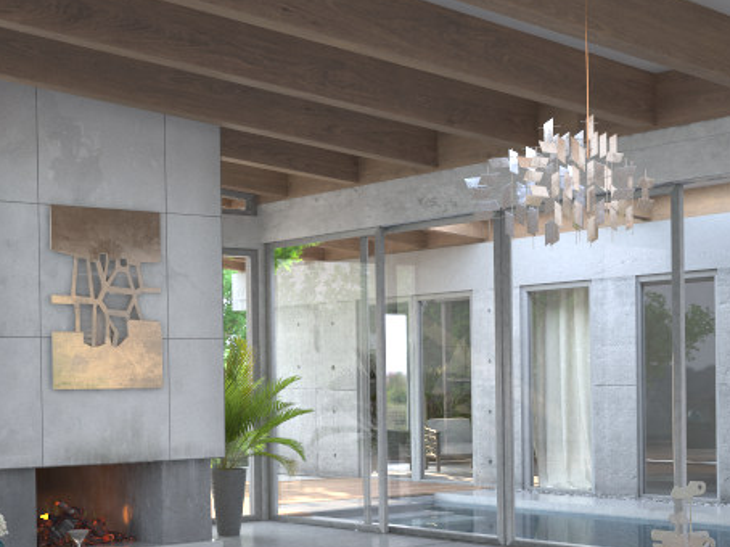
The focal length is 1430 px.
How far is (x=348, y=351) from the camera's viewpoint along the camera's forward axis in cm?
1309

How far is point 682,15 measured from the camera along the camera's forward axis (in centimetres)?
863

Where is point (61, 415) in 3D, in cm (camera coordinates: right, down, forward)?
(-223, 105, 1044)

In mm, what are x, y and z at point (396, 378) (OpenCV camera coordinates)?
(279, 939, 12665)

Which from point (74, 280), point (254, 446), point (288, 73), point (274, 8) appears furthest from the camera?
point (254, 446)

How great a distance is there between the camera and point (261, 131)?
11.0 metres

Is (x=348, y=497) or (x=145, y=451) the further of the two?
(x=348, y=497)

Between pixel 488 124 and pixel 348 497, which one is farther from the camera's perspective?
pixel 348 497

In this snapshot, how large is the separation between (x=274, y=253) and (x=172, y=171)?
3013 mm

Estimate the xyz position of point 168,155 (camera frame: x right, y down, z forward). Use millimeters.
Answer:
(-1522, -905, 11173)

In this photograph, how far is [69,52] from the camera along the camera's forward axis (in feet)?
32.9

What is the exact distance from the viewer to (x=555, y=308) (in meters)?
11.2

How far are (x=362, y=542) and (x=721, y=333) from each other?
5.15 meters

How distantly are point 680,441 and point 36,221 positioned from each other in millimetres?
4913

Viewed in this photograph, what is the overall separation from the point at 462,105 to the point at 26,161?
3201mm

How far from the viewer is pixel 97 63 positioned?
1017 cm

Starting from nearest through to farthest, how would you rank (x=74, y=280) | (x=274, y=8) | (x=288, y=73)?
(x=274, y=8) → (x=288, y=73) → (x=74, y=280)

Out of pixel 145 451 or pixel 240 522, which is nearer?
pixel 145 451

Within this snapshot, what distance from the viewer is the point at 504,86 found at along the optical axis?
30.7 ft

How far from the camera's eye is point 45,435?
10.3 metres

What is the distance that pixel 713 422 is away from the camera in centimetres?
1507

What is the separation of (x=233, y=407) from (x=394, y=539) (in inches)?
72.3

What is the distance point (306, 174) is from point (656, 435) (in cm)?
407
